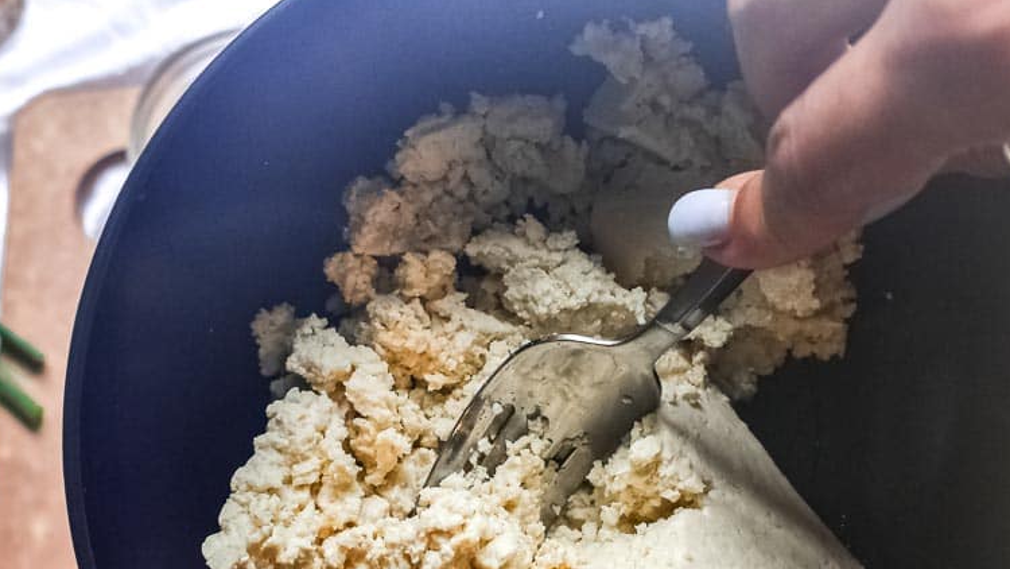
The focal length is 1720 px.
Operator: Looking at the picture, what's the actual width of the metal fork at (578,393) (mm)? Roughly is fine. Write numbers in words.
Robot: Twenty-six millimetres.
